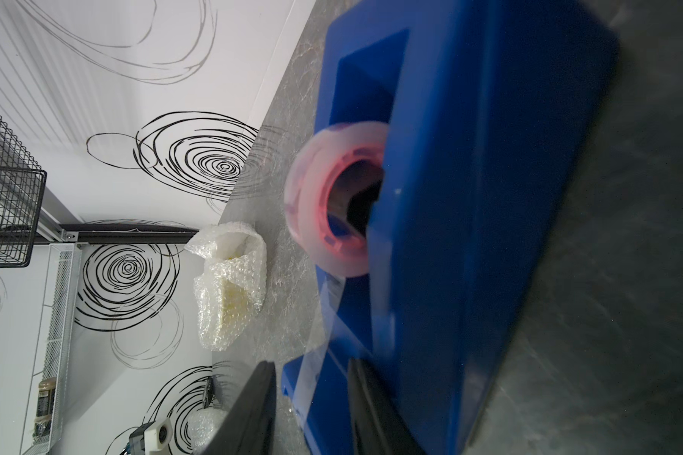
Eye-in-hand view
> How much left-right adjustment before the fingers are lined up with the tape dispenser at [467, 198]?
3.8 cm to the right.
